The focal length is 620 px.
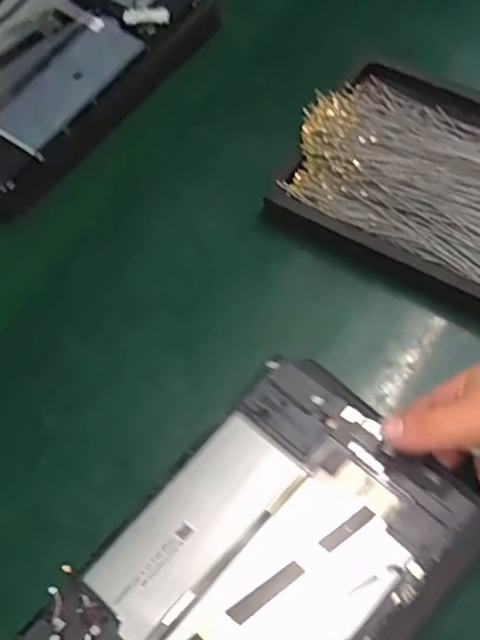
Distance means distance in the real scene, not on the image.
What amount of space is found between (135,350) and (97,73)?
0.761ft

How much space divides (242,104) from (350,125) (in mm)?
92

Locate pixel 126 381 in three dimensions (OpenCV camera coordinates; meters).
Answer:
(-0.074, 0.042, 0.417)

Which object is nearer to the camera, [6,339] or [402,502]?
[402,502]

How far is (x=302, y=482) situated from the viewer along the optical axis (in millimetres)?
346

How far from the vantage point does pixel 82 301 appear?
44.3 centimetres

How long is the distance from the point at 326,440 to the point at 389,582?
87 millimetres

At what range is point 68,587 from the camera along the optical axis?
0.340 m

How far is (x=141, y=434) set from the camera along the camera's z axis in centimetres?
39.7

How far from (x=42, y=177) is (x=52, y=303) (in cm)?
9.8

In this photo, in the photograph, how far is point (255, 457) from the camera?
35.7 cm

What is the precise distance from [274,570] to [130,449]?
0.403 feet

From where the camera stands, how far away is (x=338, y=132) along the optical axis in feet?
1.493

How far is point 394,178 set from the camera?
437 mm

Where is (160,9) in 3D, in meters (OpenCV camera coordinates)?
(-0.059, -0.238, 0.537)

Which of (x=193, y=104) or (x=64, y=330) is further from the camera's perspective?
(x=193, y=104)

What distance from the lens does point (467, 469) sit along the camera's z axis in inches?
13.12

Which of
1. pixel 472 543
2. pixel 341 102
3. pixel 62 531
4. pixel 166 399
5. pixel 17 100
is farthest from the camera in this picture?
pixel 17 100

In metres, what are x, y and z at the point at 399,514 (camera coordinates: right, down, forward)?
(0.088, 0.107, 0.327)

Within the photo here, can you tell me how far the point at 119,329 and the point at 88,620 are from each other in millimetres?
188

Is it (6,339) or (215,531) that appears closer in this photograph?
(215,531)

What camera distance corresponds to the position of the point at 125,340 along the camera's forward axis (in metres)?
0.430

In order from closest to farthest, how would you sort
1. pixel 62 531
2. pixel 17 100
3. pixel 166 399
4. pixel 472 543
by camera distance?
pixel 472 543
pixel 62 531
pixel 166 399
pixel 17 100
